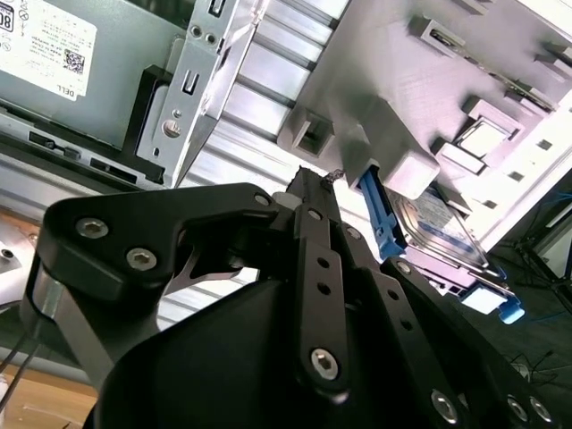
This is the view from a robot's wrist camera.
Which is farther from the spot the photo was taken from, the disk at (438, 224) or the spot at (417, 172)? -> The disk at (438, 224)
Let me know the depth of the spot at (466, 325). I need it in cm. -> 10.1 cm
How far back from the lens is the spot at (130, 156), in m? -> 0.197 m
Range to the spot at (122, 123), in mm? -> 195 mm
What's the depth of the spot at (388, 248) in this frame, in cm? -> 24.0 cm
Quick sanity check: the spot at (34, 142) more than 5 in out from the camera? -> Yes
